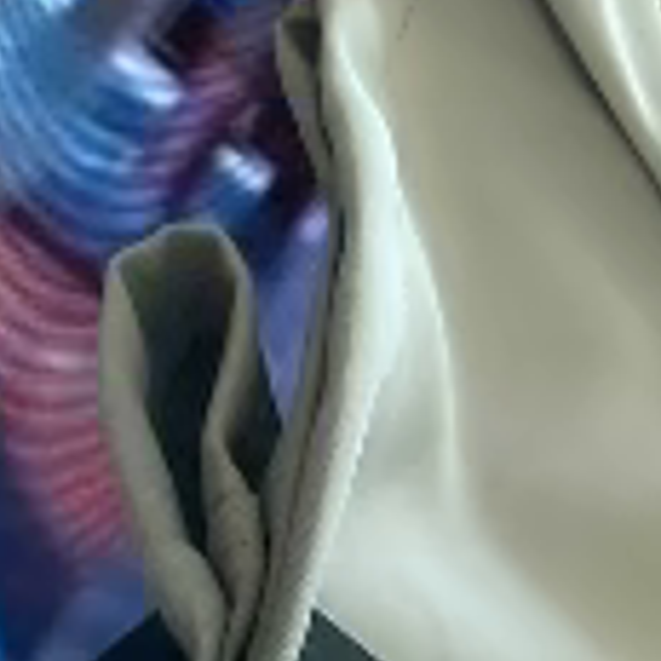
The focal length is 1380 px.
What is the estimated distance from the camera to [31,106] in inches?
7.91

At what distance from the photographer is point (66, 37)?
20.5 cm

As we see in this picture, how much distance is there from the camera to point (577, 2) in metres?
0.26

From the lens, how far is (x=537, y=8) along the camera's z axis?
265 mm

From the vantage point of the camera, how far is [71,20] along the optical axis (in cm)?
20.5

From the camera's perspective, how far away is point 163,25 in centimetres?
21.4
